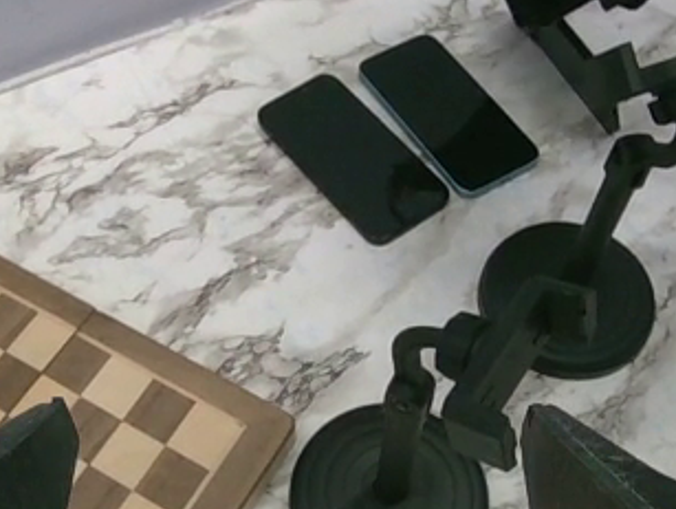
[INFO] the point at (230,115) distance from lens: 0.65 m
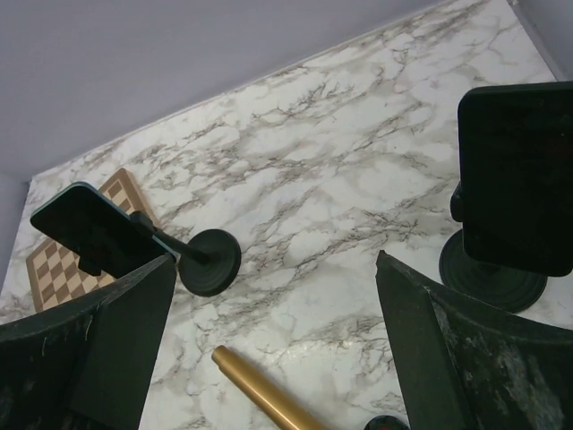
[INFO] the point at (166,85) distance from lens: 0.72 m
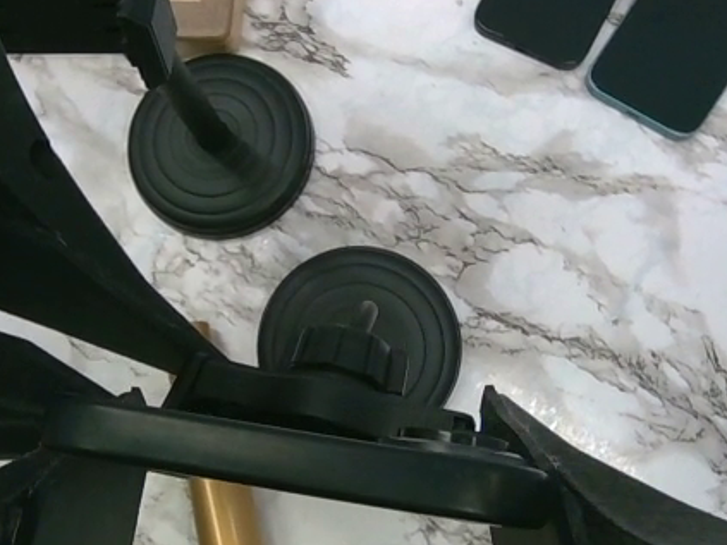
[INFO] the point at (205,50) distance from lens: 0.41 m
